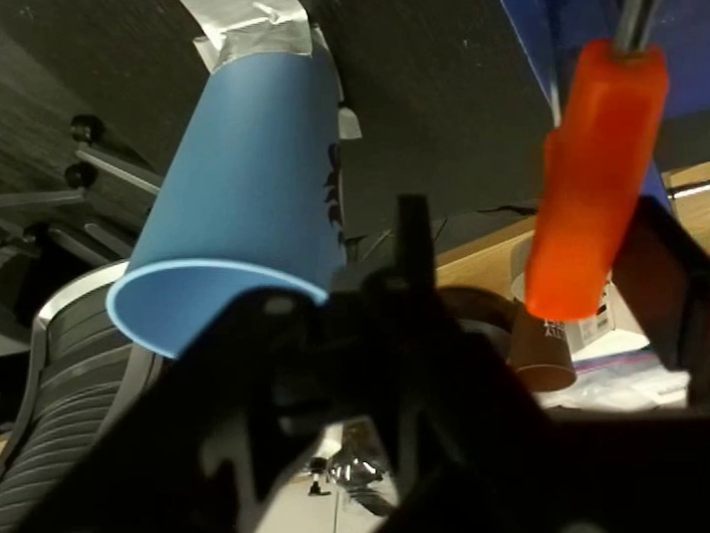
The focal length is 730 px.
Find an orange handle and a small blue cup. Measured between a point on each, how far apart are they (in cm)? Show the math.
Orange handle: at (598, 150), depth: about 14.2 cm
Small blue cup: at (240, 232), depth: about 24.4 cm
Difference in the image plane: about 9.6 cm
Depth difference = 24.4 - 14.2 = 10.2 cm
Straight-line distance = sqrt(difference in the image plane^2 + depth difference^2) = sqrt(9.6^2 + 10.2^2) = 14.0 cm
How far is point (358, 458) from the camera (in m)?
1.378
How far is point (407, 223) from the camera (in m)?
0.149
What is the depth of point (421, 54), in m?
0.336
